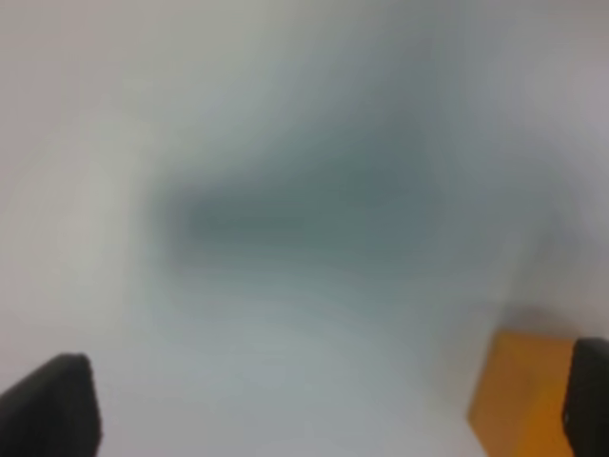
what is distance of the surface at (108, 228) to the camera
approx. 8 inches
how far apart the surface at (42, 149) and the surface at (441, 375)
approx. 6 inches
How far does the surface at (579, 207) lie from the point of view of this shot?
approx. 8 inches
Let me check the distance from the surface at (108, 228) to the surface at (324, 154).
approx. 3 inches
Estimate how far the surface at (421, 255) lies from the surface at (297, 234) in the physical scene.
approx. 2 inches
